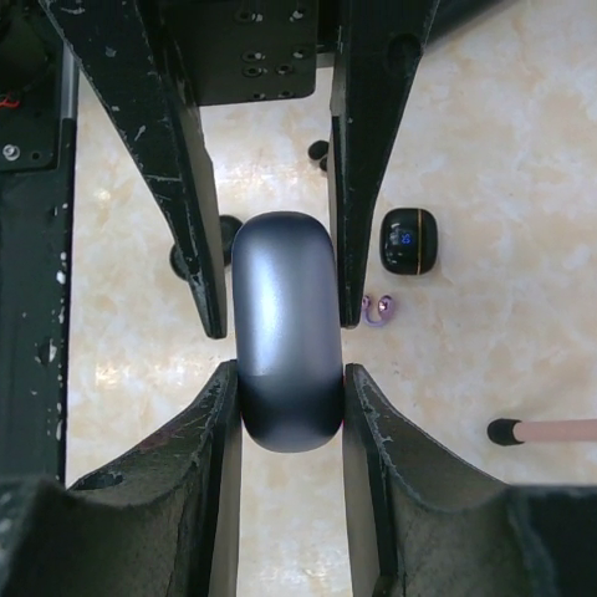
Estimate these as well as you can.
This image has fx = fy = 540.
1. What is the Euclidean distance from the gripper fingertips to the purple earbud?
Distance is 10.8 in.
